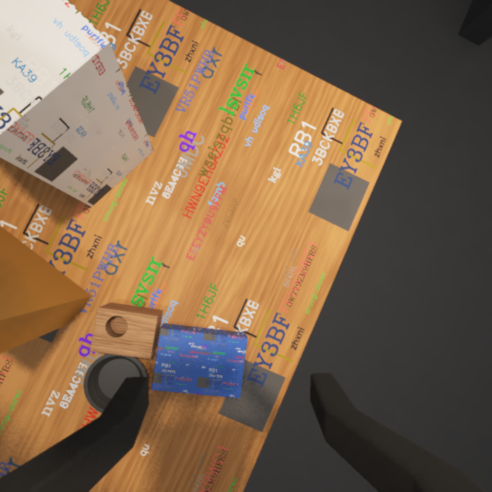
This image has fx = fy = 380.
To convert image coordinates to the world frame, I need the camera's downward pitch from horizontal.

Approximately 83 degrees

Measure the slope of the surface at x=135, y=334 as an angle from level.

Approximately 0 degrees

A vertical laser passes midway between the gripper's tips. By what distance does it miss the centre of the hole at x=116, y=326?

Approximately 108 mm

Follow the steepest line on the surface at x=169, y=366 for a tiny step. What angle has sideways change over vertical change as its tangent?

Approximately 90 degrees

